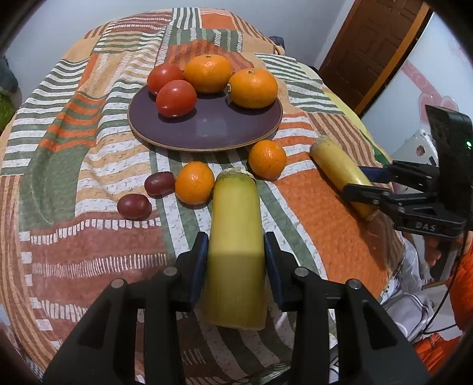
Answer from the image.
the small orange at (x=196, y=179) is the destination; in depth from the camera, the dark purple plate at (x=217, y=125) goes closer
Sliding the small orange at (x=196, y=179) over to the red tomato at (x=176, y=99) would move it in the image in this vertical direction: up.
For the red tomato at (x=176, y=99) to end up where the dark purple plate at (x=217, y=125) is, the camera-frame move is 4.1 centimeters right, 2.1 centimeters down and 2.9 centimeters forward.
